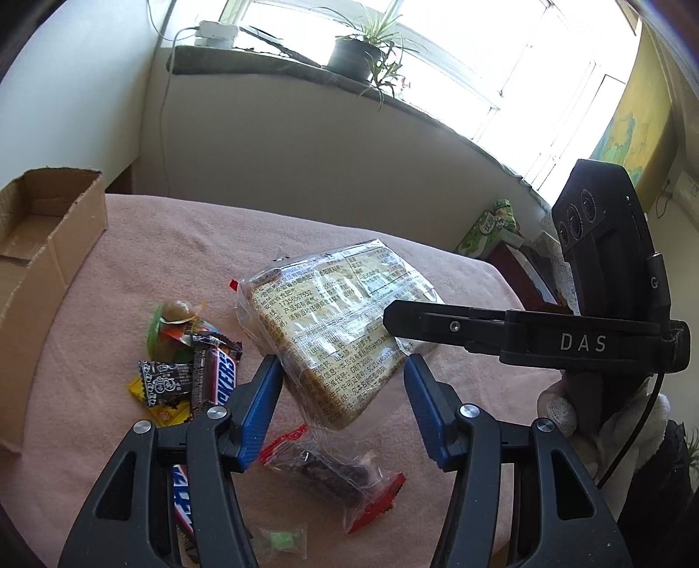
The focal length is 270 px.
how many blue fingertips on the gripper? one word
Two

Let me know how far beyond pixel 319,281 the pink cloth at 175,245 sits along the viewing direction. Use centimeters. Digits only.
8.1

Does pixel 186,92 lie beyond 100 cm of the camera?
no

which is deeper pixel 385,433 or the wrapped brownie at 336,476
pixel 385,433

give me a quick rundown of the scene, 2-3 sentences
A gripper is over a surface covered with a pinkish cloth, with assorted wrapped snacks lying on it. An open cardboard box sits on the left, and a potted plant stands on the sill of a bright window behind. A black device marked DAS is on the right.

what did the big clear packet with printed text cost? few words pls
Can't tell from the photo.

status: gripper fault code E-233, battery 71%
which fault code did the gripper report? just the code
E-233

